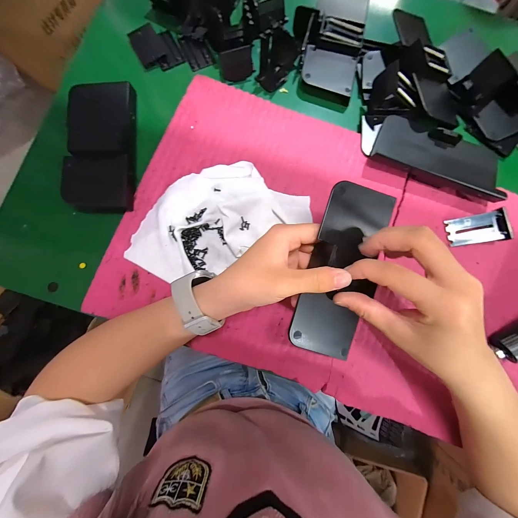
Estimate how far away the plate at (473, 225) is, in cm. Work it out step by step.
Endpoints: (446, 237), (509, 222)
Actual size: about 7.9 cm
Apparent size = sqrt((509 - 446)^2 + (237 - 222)^2) = 65 px
Focal length: about 230 px
Distance = focal length * actual size / apparent size = 230 * 7.9 / 65 = 28.0 cm
